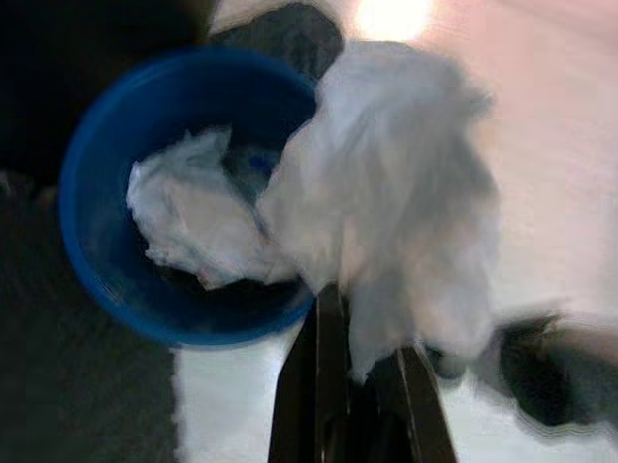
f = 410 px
**Pick the farther one: point (x=169, y=280) or point (x=95, y=276).**
point (x=169, y=280)

**What is the distance between the camera and point (x=149, y=195) in inches? A rough figure will do. Write numbers in words.**
twenty inches

**Which one's nearer, point (x=79, y=128) or point (x=171, y=266)?**
point (x=79, y=128)

**the depth at point (x=84, y=158) in inches? A rough figure will do. Write numbers in words.**
sixteen inches

**Depth reading at point (x=101, y=278) in inches? A rough figure will do. Write numbers in words.**
sixteen inches

**Tell me how far it is between point (x=169, y=280) and point (x=101, y=278). Measure in inches. A rough figure will do. Write numbers in words.**
five inches

**I'd like to know the distance between point (x=149, y=195) and point (x=95, y=276). Measure in inches. A rough figure will do. Write numbers in words.**
six inches

